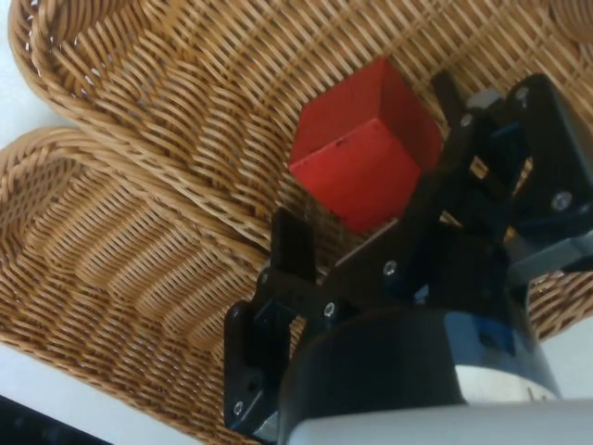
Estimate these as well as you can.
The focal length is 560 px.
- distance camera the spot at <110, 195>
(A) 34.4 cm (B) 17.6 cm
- (A)
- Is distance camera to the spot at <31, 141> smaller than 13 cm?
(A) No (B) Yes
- (A)
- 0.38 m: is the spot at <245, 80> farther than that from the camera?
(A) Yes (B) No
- (B)
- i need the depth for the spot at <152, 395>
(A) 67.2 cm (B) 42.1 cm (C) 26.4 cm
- (B)
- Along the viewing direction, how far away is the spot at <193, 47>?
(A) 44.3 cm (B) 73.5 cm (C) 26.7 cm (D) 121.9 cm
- (C)
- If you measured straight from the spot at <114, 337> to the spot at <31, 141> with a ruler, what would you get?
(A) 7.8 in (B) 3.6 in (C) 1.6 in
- (A)
